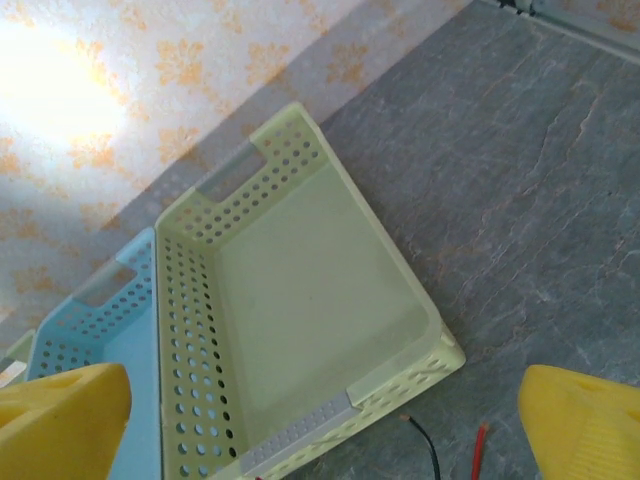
Operator: Give the lateral move that would center the gripper on the pale green basket @ (301, 327).
(a) 21 mm to the right (b) 21 mm to the left
Robot: (b) 21 mm to the left
Operator: I'd like the distance from the camera to the pale green basket @ (301, 327).
(a) 62 mm (b) 197 mm (c) 352 mm (d) 111 mm
Robot: (c) 352 mm
